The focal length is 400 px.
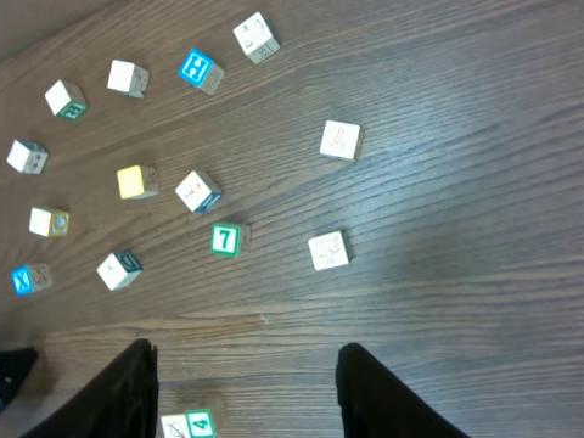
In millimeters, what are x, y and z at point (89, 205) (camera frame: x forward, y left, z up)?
(462, 248, 17)

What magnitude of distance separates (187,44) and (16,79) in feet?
0.862

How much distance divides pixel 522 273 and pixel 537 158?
94 mm

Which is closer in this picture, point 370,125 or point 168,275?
point 370,125

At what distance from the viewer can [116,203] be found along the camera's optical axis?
0.451 metres

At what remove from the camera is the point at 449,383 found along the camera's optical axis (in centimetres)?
35.9

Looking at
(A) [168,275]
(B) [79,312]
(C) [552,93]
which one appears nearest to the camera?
(C) [552,93]

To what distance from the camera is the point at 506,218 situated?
0.344m

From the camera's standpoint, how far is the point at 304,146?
0.389 meters

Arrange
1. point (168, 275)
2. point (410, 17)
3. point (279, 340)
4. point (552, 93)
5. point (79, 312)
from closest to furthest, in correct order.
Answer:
1. point (552, 93)
2. point (410, 17)
3. point (279, 340)
4. point (168, 275)
5. point (79, 312)

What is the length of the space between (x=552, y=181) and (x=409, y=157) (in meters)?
0.112

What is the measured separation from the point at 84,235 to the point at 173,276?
5.30 inches

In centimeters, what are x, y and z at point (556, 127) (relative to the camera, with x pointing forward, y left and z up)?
(33.4, -21.1, 7.4)

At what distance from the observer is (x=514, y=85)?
13.44 inches

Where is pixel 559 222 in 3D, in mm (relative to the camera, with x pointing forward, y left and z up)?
(335, -214, -2)

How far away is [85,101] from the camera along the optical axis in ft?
1.510

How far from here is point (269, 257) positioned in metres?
0.401

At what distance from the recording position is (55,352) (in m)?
0.481

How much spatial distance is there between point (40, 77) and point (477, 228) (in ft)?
1.756

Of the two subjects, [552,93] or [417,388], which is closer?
[552,93]

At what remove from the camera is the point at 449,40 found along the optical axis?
35.4 cm

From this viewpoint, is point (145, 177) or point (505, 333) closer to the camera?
point (505, 333)

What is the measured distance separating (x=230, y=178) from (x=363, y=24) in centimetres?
19.4

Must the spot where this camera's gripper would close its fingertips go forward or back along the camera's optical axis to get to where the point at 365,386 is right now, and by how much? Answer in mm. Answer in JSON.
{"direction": "back", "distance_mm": 18}

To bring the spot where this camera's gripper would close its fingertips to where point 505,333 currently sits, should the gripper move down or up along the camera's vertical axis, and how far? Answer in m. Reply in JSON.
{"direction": "down", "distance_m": 0.062}

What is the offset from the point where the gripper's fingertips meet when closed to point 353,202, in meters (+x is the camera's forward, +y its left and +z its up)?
(0.283, -0.065, 0.050)

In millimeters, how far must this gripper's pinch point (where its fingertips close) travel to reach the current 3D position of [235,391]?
357
